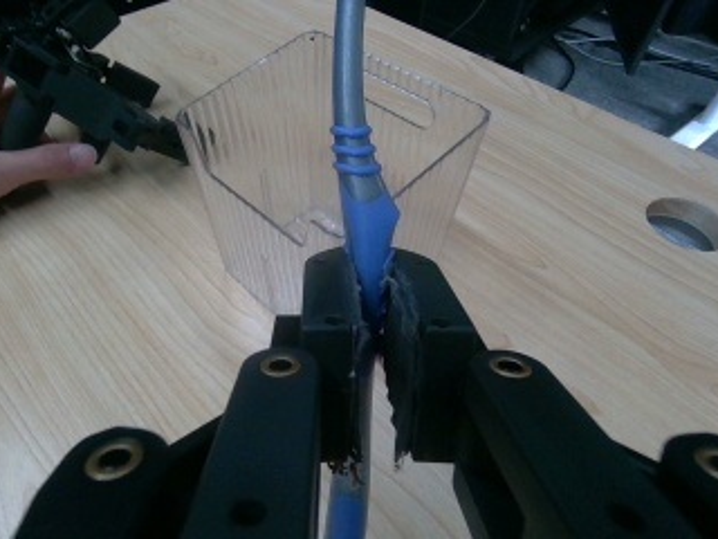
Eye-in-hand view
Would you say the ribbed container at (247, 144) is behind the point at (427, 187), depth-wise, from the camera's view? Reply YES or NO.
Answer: YES.
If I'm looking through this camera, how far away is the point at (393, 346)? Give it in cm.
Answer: 9.2 centimeters.
